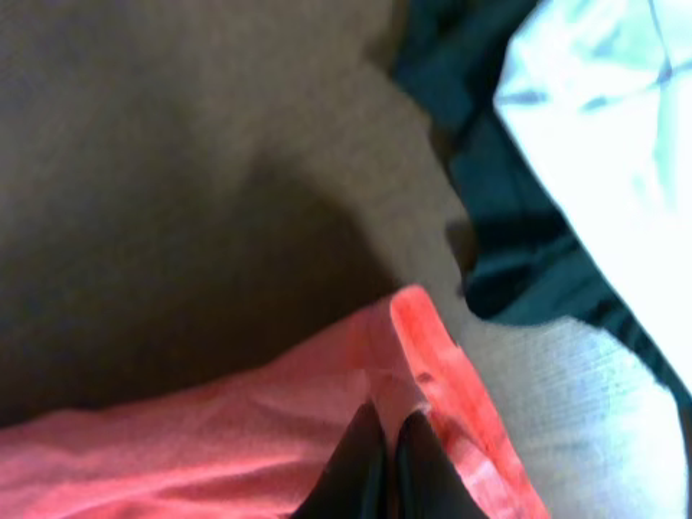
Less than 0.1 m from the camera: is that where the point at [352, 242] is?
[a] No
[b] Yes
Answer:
a
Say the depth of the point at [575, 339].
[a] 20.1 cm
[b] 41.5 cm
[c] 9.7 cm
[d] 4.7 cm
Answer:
a
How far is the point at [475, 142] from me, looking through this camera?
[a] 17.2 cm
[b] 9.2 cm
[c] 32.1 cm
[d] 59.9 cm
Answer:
a
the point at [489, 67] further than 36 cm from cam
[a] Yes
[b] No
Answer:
b
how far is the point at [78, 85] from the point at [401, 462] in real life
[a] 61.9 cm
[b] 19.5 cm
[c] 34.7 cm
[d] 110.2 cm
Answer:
b
